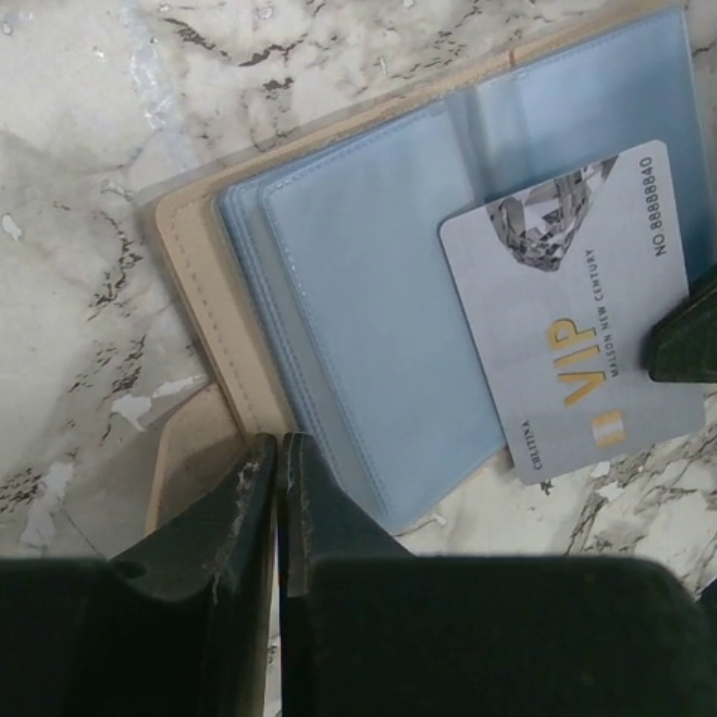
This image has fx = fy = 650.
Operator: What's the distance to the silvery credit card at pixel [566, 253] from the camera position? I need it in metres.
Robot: 0.158 metres or so.
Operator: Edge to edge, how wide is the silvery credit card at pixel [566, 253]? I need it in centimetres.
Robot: Looks like 5.4 centimetres.
